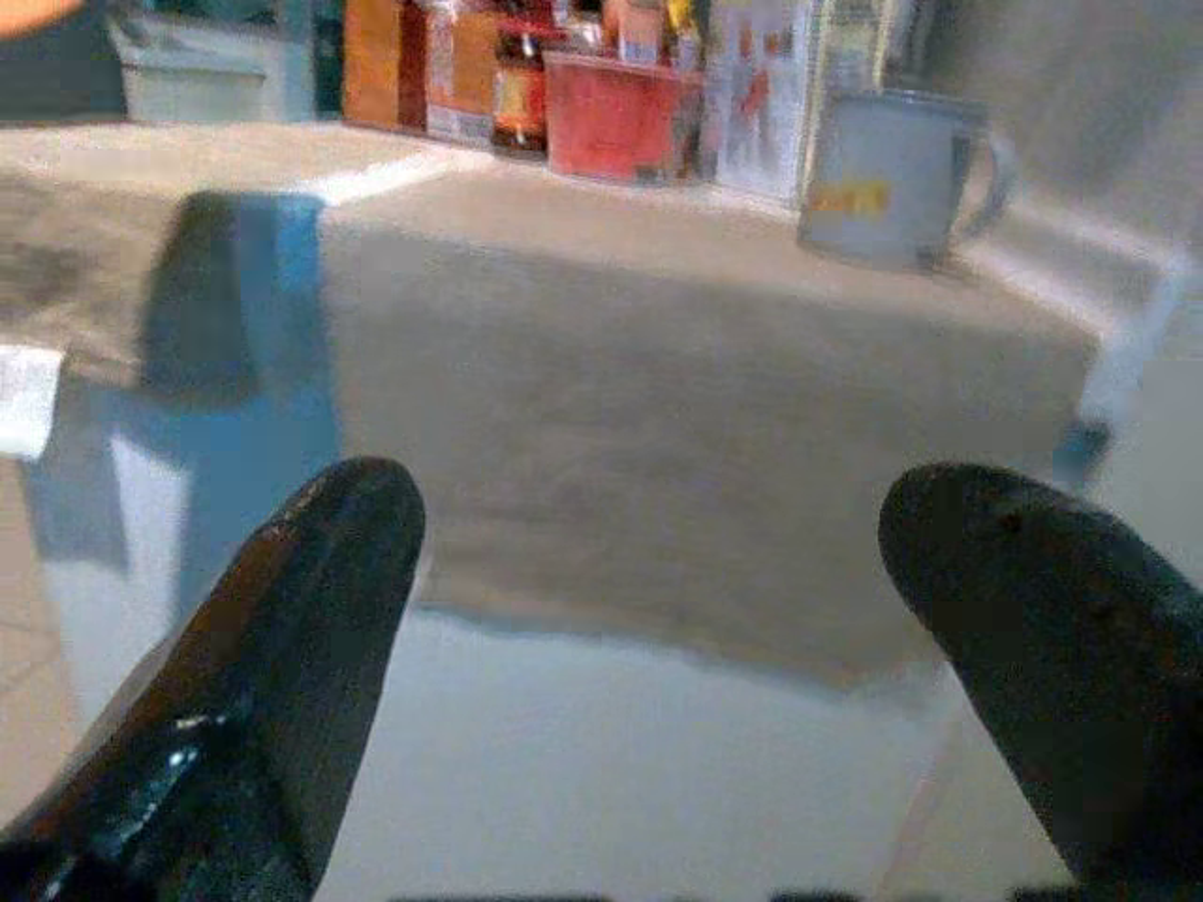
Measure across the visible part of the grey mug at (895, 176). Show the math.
True size ≈ 8.3 cm
Edges: (816, 159), (1005, 201)
Size in pixels = √((1005 - 816)² + (201 - 159)²) = 194 px
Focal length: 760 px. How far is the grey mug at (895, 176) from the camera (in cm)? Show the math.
Depth = focal length · true size / size in pixels = 760 · 8.3 / 194 = 32.5 cm
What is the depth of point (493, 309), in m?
0.306
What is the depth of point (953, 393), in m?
0.288
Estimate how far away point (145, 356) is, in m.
0.337
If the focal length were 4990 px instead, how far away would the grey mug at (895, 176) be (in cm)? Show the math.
Depth = focal length · true size / size in pixels = 4990 · 8.3 / 194 = 213.5 cm
